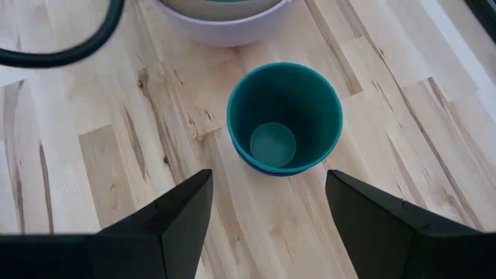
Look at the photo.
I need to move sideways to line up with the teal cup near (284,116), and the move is 1.1 inches right.
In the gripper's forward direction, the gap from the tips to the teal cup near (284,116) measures 6.6 inches.
